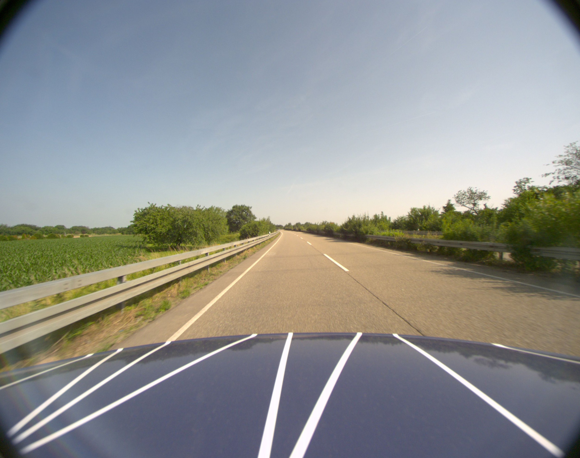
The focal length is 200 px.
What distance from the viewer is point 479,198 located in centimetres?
3880

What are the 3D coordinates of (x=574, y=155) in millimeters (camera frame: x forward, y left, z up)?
(25251, -35196, 9345)

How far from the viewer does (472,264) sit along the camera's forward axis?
8.10 meters

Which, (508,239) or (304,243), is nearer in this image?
(508,239)

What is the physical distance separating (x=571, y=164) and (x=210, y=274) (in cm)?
4281

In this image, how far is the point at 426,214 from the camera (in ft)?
114

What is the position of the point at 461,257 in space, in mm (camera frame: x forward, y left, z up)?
(8933, -7457, -1142)

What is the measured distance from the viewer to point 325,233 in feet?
132

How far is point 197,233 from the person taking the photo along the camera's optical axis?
109 ft

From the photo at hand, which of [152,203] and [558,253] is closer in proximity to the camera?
[558,253]

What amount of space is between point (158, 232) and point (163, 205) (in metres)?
4.51

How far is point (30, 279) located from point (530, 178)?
180 feet

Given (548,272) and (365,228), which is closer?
(548,272)

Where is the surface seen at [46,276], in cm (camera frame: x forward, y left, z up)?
(1296, 1556, -291)

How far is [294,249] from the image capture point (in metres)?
16.5

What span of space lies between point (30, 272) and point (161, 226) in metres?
18.0

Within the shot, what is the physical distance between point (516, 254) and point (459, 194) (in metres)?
44.7

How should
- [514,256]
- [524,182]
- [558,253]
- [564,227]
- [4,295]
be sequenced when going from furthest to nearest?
[524,182]
[4,295]
[514,256]
[558,253]
[564,227]

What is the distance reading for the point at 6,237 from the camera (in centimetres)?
7724

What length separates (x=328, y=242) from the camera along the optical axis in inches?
890

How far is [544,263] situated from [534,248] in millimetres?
509

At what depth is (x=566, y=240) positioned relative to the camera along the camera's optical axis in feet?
17.5

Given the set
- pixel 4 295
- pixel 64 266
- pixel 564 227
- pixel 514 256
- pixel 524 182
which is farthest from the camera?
pixel 524 182
